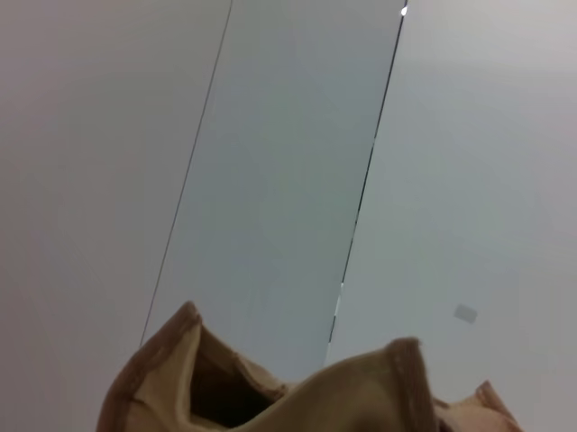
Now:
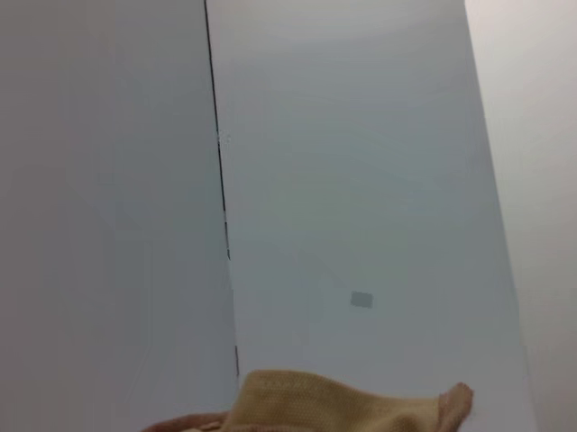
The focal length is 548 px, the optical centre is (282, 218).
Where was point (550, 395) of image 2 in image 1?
out of view
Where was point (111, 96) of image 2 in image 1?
[305, 68]
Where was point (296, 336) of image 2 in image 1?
[392, 325]
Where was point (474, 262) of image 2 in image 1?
out of view
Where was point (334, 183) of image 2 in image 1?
[473, 199]
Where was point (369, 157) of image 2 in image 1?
[516, 185]
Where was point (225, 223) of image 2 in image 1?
[360, 206]
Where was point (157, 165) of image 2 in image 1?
[321, 137]
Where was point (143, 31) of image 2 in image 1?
[347, 18]
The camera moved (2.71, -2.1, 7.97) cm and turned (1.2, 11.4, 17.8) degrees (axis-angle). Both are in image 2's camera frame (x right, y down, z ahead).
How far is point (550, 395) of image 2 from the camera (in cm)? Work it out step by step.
In image 1: out of view, so can't triangulate
Depth ~ 112.5 cm
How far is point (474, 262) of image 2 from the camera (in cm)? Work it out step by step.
In image 1: out of view, so can't triangulate
Depth ~ 76.8 cm
